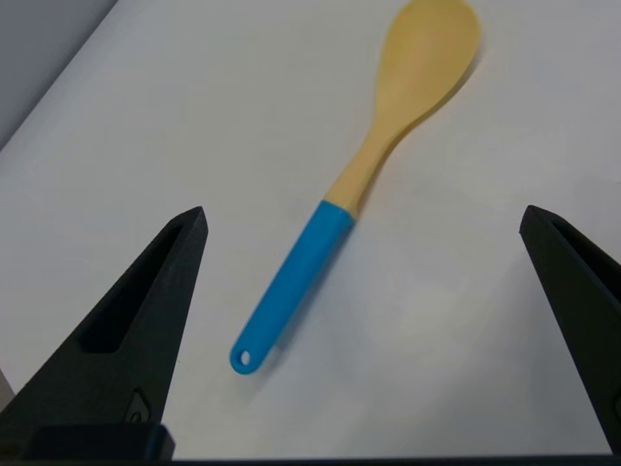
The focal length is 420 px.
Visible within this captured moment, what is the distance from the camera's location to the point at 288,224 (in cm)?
19.2

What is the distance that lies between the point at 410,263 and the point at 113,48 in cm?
23.1

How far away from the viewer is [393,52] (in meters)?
0.184

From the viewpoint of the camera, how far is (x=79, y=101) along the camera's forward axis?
26.8 cm

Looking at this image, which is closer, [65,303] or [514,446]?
[514,446]

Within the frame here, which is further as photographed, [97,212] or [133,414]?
[97,212]

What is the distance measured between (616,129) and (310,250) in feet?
0.410

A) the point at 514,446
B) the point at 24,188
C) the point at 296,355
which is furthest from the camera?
the point at 24,188

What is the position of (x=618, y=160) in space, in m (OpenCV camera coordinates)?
(0.114, -0.027, 0.146)

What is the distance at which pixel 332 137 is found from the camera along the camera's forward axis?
0.194 metres

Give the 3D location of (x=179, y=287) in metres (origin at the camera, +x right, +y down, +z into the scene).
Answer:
(-0.031, 0.013, 0.100)

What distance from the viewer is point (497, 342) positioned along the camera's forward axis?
0.147m

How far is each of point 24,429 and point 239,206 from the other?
0.148m

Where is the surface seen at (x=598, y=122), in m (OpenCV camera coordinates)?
(0.110, -0.042, 0.152)

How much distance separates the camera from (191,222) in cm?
11.1

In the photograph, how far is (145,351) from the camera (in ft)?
0.265

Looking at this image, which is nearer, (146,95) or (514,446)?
(514,446)

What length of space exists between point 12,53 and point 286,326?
23.7 centimetres

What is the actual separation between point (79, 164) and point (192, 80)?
0.278 ft

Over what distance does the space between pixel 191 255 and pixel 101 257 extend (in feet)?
0.477

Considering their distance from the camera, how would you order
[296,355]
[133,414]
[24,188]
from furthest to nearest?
[24,188], [296,355], [133,414]

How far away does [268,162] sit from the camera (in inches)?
8.03

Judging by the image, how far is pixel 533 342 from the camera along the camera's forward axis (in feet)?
0.468
